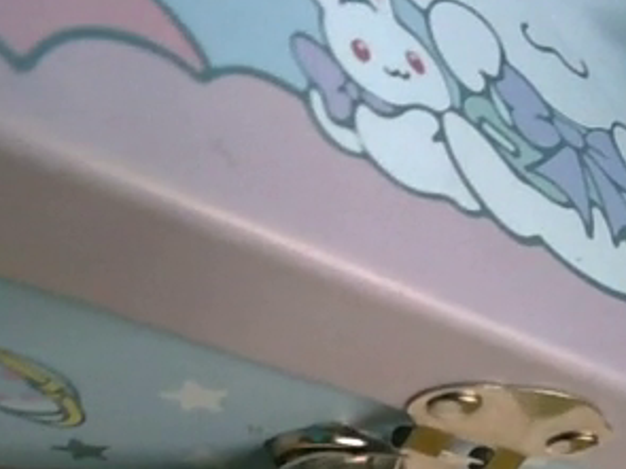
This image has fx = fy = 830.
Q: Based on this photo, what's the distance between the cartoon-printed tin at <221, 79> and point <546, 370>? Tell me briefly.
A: Around 3.7 centimetres.
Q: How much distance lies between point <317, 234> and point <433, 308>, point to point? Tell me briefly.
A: It's about 1.2 centimetres.
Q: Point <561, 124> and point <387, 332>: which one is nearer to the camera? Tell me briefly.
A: Point <387, 332>.
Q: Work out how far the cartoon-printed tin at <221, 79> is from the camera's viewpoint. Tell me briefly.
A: That's 6.1 centimetres.
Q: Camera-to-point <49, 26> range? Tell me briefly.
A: 5.4 centimetres or so.
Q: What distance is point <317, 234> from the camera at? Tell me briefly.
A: Around 6.0 centimetres.
